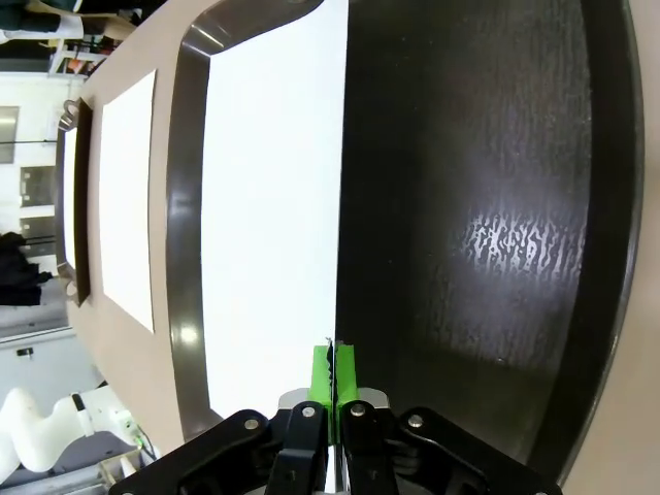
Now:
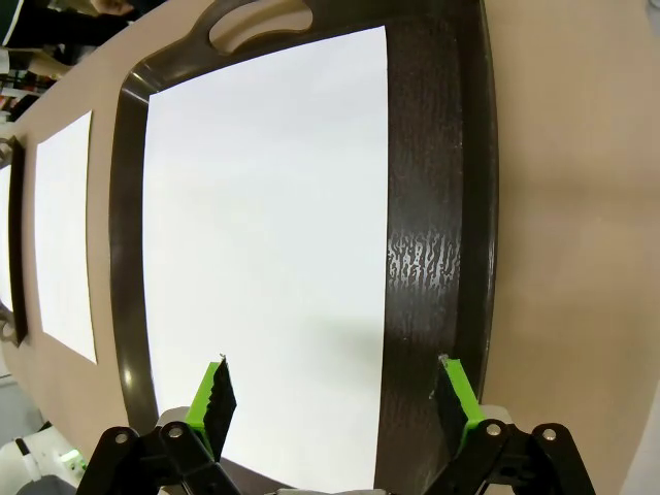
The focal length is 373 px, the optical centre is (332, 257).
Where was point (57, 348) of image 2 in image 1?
[116, 311]
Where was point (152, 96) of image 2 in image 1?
[217, 54]
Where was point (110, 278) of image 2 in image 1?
[166, 249]
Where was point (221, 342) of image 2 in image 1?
[281, 331]
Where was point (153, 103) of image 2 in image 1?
[215, 59]
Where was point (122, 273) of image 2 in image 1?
[179, 244]
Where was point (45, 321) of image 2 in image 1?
[106, 284]
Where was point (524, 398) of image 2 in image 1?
[621, 443]
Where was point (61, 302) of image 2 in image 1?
[122, 267]
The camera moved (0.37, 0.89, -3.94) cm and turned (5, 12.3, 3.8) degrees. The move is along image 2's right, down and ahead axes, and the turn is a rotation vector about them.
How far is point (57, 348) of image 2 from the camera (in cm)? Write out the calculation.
Match in image 1: (116, 311)
Lens distortion: too large to triangulate
Estimated depth: about 43.4 cm
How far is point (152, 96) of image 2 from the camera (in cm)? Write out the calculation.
Match in image 1: (217, 54)
Lens distortion: too large to triangulate
Estimated depth: about 26.9 cm
